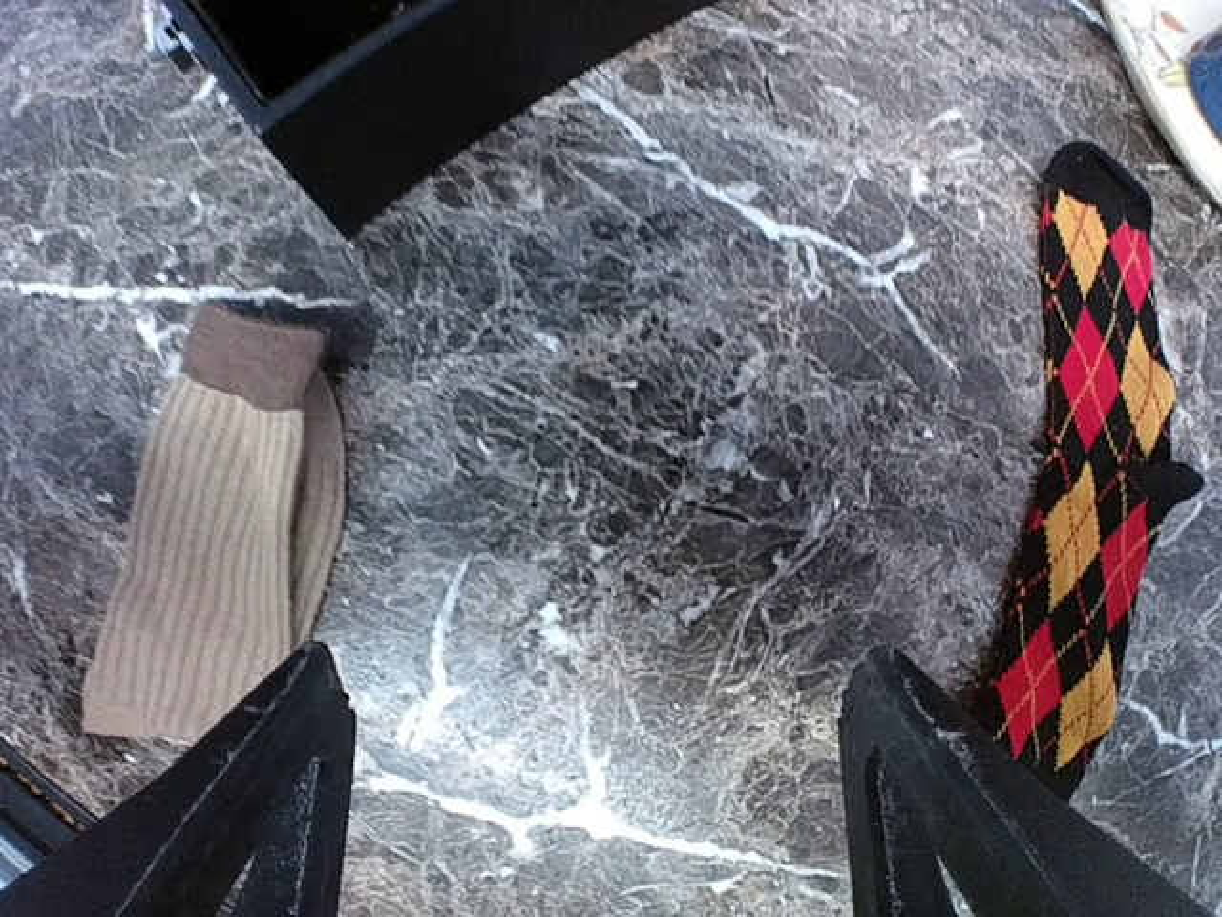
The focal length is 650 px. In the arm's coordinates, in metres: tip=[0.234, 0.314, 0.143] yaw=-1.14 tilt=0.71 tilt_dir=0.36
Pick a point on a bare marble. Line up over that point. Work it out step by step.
Bare marble: at (690, 396)
Where the gripper would land: (579, 593)
Offset right in the picture: about 0.036 m
Offset up in the picture: about 0.064 m
Picture right, in the arm's axes = (cos(yaw), sin(yaw)) = (cos(-1.14), sin(-1.14)) = (0.418, -0.909)
Picture up, in the arm's axes = (-sin(yaw), cos(yaw)) = (0.909, 0.418)
Move = offset right * picture right + offset up * picture up = 0.036 * (0.418, -0.909) + 0.064 * (0.909, 0.418) = (0.073, -0.006) m
Goal = tip + move = (0.234, 0.314) + (0.073, -0.006) = (0.307, 0.308) m
Distance to move = sqrt(0.073^2 + (-0.006)^2) = 0.073 m
Already lined up (within 0.02 m)? 0.073 >= 0.02, so no
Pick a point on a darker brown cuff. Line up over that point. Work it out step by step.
Darker brown cuff: at (256, 362)
Where the gripper would land: (579, 593)
Offset right in the picture: about -0.109 m
Offset up in the picture: about 0.074 m
Picture right, in the arm's axes = (cos(yaw), sin(yaw)) = (cos(-1.14), sin(-1.14)) = (0.418, -0.909)
Picture up, in the arm's axes = (-sin(yaw), cos(yaw)) = (0.909, 0.418)
Move = offset right * picture right + offset up * picture up = -0.109 * (0.418, -0.909) + 0.074 * (0.909, 0.418) = (0.022, 0.130) m
Goal = tip + move = (0.234, 0.314) + (0.022, 0.130) = (0.256, 0.444) m
Distance to move = sqrt(0.022^2 + 0.130^2) = 0.132 m
Already lined up (within 0.02 m)? 0.132 >= 0.02, so no
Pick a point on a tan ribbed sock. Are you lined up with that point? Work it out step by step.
Tan ribbed sock: at (239, 491)
Where the gripper would land: (579, 593)
Offset right in the picture: about -0.119 m
Offset up in the picture: about 0.031 m
Picture right, in the arm's axes = (cos(yaw), sin(yaw)) = (cos(-1.14), sin(-1.14)) = (0.418, -0.909)
Picture up, in the arm's axes = (-sin(yaw), cos(yaw)) = (0.909, 0.418)
Move = offset right * picture right + offset up * picture up = -0.119 * (0.418, -0.909) + 0.031 * (0.909, 0.418) = (-0.022, 0.121) m
Goal = tip + move = (0.234, 0.314) + (-0.022, 0.121) = (0.212, 0.435) m
Distance to move = sqrt((-0.022)^2 + 0.121^2) = 0.123 m
Lined up (within 0.02 m)? 0.123 >= 0.02, so no
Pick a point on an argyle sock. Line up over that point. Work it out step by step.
Argyle sock: at (1110, 482)
Where the gripper would land: (579, 593)
Offset right in the picture: about 0.214 m
Offset up in the picture: about 0.033 m
Picture right, in the arm's axes = (cos(yaw), sin(yaw)) = (cos(-1.14), sin(-1.14)) = (0.418, -0.909)
Picture up, in the arm's axes = (-sin(yaw), cos(yaw)) = (0.909, 0.418)
Move = offset right * picture right + offset up * picture up = 0.214 * (0.418, -0.909) + 0.033 * (0.909, 0.418) = (0.119, -0.181) m
Goal = tip + move = (0.234, 0.314) + (0.119, -0.181) = (0.353, 0.133) m
Distance to move = sqrt(0.119^2 + (-0.181)^2) = 0.217 m
Already lined up (within 0.02 m)? 0.217 >= 0.02, so no
